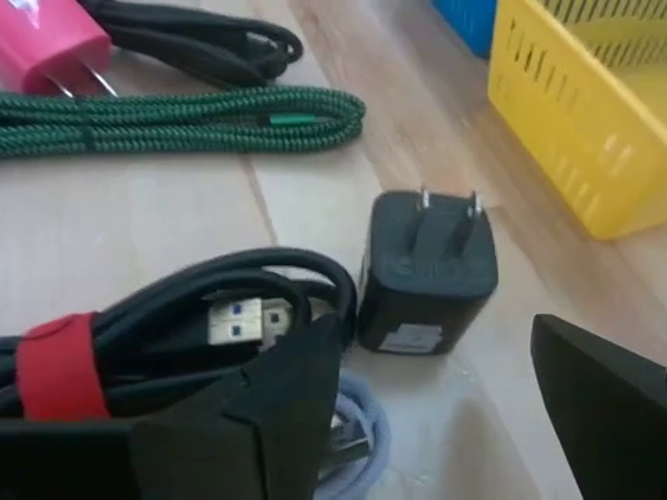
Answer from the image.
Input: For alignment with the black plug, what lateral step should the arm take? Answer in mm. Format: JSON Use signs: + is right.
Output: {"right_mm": -3}
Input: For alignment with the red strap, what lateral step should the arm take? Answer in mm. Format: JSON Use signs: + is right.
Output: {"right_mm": -85}
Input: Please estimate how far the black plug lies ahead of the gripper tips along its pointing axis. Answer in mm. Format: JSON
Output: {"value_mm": 8}
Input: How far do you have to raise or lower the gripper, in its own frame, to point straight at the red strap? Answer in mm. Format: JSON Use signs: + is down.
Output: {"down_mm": 2}
